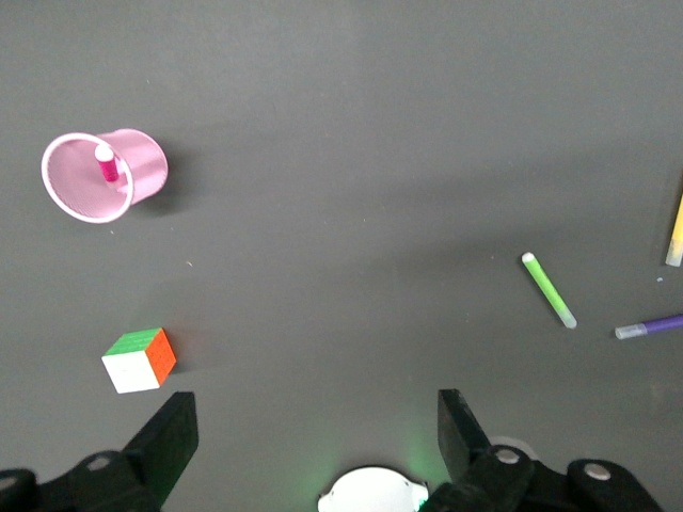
**Shift the hand to face the pink marker near 105,159: how much over and up or down?
(a) right 22.1 centimetres; down 13.9 centimetres
(b) left 22.1 centimetres; down 13.9 centimetres
(c) right 22.1 centimetres; up 13.9 centimetres
(d) left 22.1 centimetres; up 13.9 centimetres**
(d)

**Shift the hand to face the pink cup near 77,186: how much over and up or down?
(a) left 28.1 centimetres; up 11.8 centimetres
(b) right 28.1 centimetres; up 11.8 centimetres
(c) left 28.1 centimetres; down 11.8 centimetres
(d) right 28.1 centimetres; down 11.8 centimetres**
(a)

**Shift the hand to face the green marker near 529,260: how much over and up or down?
(a) right 24.7 centimetres; up 3.0 centimetres
(b) left 24.7 centimetres; up 3.0 centimetres
(c) left 24.7 centimetres; down 3.0 centimetres
(d) right 24.7 centimetres; down 3.0 centimetres**
(a)

